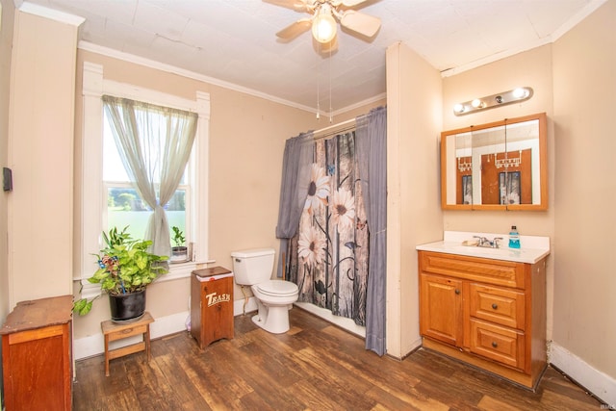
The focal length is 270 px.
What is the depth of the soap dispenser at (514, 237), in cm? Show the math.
Endpoints: (514, 225), (514, 248)
Physical size ≈ 18.9 cm
Size in pixels = 248 − 225 = 23 px
Distance from the camera = focal length × physical size / size in pixels = 270 × 18.9 / 23 = 221.9 cm
